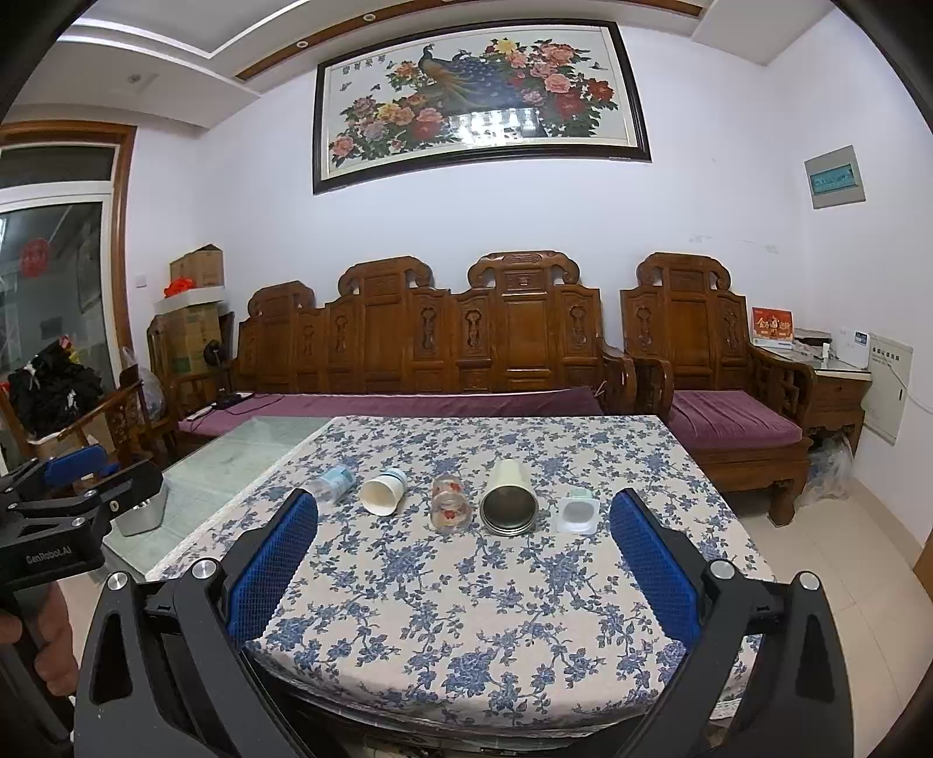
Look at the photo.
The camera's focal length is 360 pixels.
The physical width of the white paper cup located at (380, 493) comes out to 68 millimetres.
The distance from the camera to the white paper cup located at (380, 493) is 598 millimetres.
